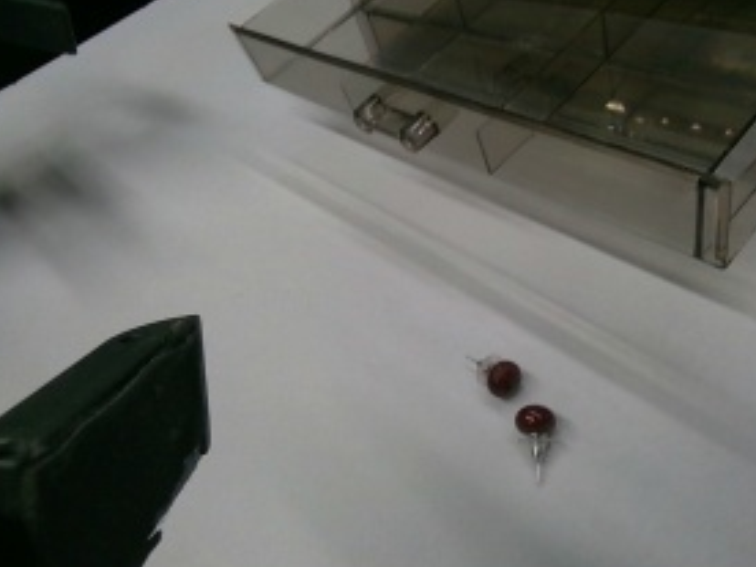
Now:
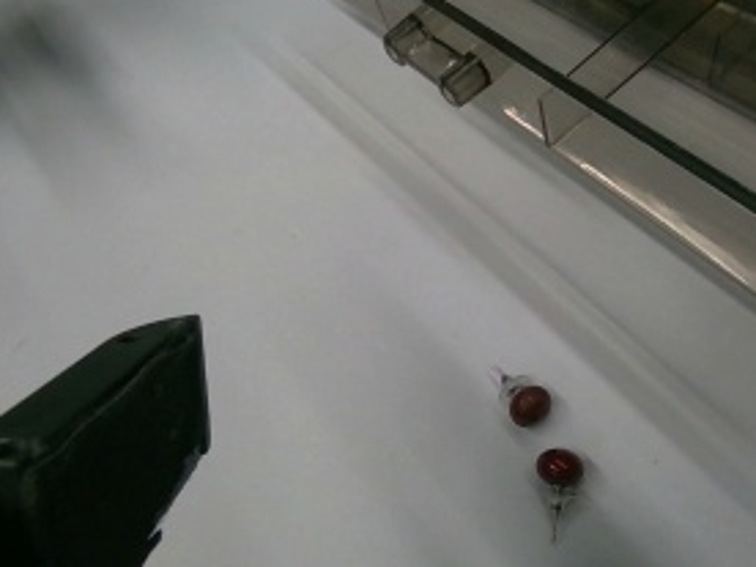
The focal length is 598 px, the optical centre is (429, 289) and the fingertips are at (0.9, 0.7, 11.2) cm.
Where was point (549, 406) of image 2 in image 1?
[520, 378]
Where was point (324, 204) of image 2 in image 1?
[313, 263]
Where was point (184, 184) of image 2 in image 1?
[189, 268]
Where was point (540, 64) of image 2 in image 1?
[478, 103]
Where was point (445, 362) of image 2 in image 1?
[427, 363]
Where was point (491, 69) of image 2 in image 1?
[439, 122]
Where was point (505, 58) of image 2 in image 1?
[449, 107]
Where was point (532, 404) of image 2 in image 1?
[504, 373]
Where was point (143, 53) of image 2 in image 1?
[151, 177]
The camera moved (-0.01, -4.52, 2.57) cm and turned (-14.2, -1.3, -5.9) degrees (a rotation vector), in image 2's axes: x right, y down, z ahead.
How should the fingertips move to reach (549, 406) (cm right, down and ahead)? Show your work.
Same point in image 1: (520, 378)
Lens distortion: small
Corrected for the turn = (520, 378) rotated by (14.2, 1.3, 5.9) degrees = (531, 239)
Disparity in y = 239 − 406 = -167 px
Pixels from centre = 239 − 289 = -50 px
Depth = (focal length × move down − pixels from centre × move ahead) ÷ disparity = (598 × (-4.52) − (-50) × 2.57) ÷ (-167) = (-2702.96 − (-128.5)) ÷ (-167) = -2574.46 ÷ (-167) = 15.4 cm
Right of the camera = (x − centre x) × depth ÷ focal length = (549 − 429) × 15.4 ÷ 598 = 3.1 cm
Down from the camera = (y − centre y) × depth ÷ focal length = (406 − 289) × 15.4 ÷ 598 = 3.0 cm
From the fingertips = (right, down, depth) − fingertips = (3.1, 3.0, 15.4) − (0.9, 0.7, 11.2) = (2.2, 2.3, 4.2) cm
If I closed now, would that point be between the fingertips? no
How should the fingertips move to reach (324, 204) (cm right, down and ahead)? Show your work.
Same point in image 1: (313, 263)
Lens distortion: small
Corrected for the turn = (313, 263) rotated by (14.2, 1.3, 5.9) degrees = (333, 99)
Disparity in y = 99 − 204 = -105 px
Pixels from centre = 99 − 289 = -190 px
Depth = (focal length × move down − pixels from centre × move ahead) ÷ disparity = (598 × (-4.52) − (-190) × 2.57) ÷ (-105) = (-2702.96 − (-488.3)) ÷ (-105) = -2214.66 ÷ (-105) = 21.1 cm
Right of the camera = (x − centre x) × depth ÷ focal length = (324 − 429) × 21.1 ÷ 598 = -3.7 cm
Down from the camera = (y − centre y) × depth ÷ focal length = (204 − 289) × 21.1 ÷ 598 = -3.0 cm
From the fingertips = (right, down, depth) − fingertips = (-3.7, -3.0, 21.1) − (0.9, 0.7, 11.2) = (-4.6, -3.7, 9.9) cm
If I closed now, would that point be between the fingertips? no
